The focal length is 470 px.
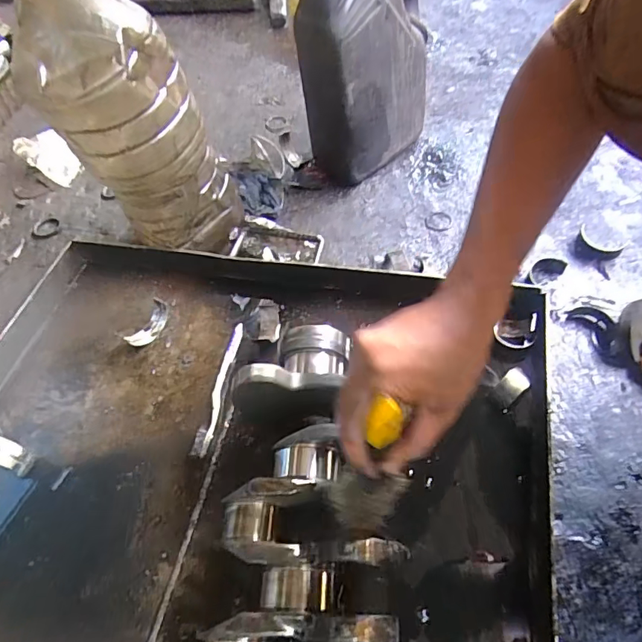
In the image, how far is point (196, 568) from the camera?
0.496 meters

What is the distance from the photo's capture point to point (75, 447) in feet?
1.936

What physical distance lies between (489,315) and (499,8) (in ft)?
3.653

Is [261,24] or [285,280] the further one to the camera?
[261,24]

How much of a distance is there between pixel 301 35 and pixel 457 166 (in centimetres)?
33.4

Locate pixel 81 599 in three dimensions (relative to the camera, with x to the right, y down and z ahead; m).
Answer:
(-0.242, 0.281, 0.504)

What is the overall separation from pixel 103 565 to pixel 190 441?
0.479 feet

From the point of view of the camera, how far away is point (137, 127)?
1.711ft

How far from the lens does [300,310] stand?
654mm

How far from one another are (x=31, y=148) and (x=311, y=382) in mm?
791

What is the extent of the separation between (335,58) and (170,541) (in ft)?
2.047

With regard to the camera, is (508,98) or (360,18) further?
(360,18)

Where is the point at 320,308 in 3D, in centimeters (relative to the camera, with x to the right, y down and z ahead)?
(0.1, -1.9, 65.5)

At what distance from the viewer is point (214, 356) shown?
63.4 cm

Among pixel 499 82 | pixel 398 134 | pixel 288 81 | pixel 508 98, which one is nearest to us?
pixel 508 98

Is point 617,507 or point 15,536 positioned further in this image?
point 15,536

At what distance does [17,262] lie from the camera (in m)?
0.796

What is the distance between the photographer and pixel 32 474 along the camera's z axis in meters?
0.581

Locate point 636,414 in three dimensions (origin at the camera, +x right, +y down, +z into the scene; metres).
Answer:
(0.365, 0.107, 0.529)

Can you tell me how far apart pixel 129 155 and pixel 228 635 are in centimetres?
48.8

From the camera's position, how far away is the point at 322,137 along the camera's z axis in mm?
751

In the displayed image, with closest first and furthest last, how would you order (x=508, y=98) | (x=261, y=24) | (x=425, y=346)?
1. (x=425, y=346)
2. (x=508, y=98)
3. (x=261, y=24)

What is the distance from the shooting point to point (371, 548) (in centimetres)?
37.4
